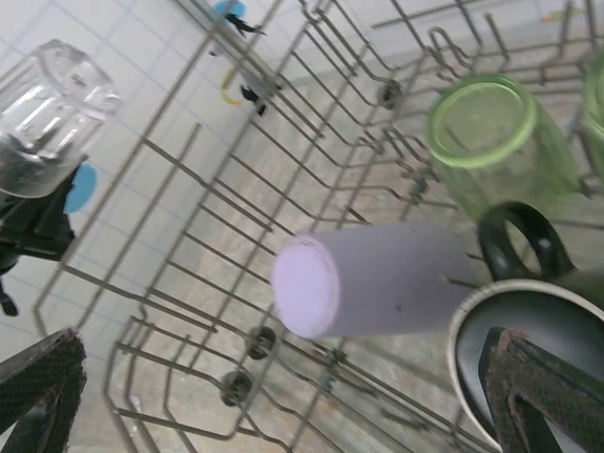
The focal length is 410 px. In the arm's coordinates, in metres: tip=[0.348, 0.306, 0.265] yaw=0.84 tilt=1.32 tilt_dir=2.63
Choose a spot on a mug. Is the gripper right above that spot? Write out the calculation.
Mug: pixel (562, 316)
Spot straight below the gripper: below the picture
Gap right in the picture ≈ 0.047 m
Gap up in the picture ≈ 0.042 m
Picture right, in the arm's axes = (cos(yaw), sin(yaw)) = (cos(0.84), sin(0.84)) = (0.667, 0.745)
Picture up, in the arm's axes = (-sin(yaw), cos(yaw)) = (-0.745, 0.667)
Move = gap right × picture right + gap up × picture up = 0.047 × (0.667, 0.745) + 0.042 × (-0.745, 0.667) = (0.000, 0.063) m
Goal = tip + move = (0.348, 0.306) + (0.000, 0.063) = (0.348, 0.369) m
Length of the move = √(0.000² + 0.063²) = 0.063 m
Lined up (within 0.02 m)? 0.063 ≥ 0.02, so no
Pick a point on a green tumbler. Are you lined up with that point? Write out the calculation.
Green tumbler: pixel (494, 138)
Spot straight below the gripper: below the picture
Gap right in the picture ≈ 0.060 m
Gap up in the picture ≈ 0.153 m
Picture right, in the arm's axes = (cos(yaw), sin(yaw)) = (cos(0.84), sin(0.84)) = (0.667, 0.745)
Picture up, in the arm's axes = (-sin(yaw), cos(yaw)) = (-0.745, 0.667)
Move = gap right × picture right + gap up × picture up = 0.060 × (0.667, 0.745) + 0.153 × (-0.745, 0.667) = (-0.074, 0.147) m
Goal = tip + move = (0.348, 0.306) + (-0.074, 0.147) = (0.274, 0.453) m
Length of the move = √((-0.074)² + 0.147²) = 0.165 m
Lined up (within 0.02 m)? 0.165 ≥ 0.02, so no
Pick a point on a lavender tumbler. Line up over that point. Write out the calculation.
Lavender tumbler: pixel (374, 280)
Spot straight below the gripper: below the picture
Gap right in the picture ≈ -0.030 m
Gap up in the picture ≈ 0.094 m
Picture right, in the arm's axes = (cos(yaw), sin(yaw)) = (cos(0.84), sin(0.84)) = (0.667, 0.745)
Picture up, in the arm's axes = (-sin(yaw), cos(yaw)) = (-0.745, 0.667)
Move = gap right × picture right + gap up × picture up = -0.030 × (0.667, 0.745) + 0.094 × (-0.745, 0.667) = (-0.090, 0.040) m
Goal = tip + move = (0.348, 0.306) + (-0.090, 0.040) = (0.258, 0.346) m
Length of the move = √((-0.090)² + 0.040²) = 0.098 m
Lined up to begin with (within 0.02 m)? 0.098 ≥ 0.02, so no
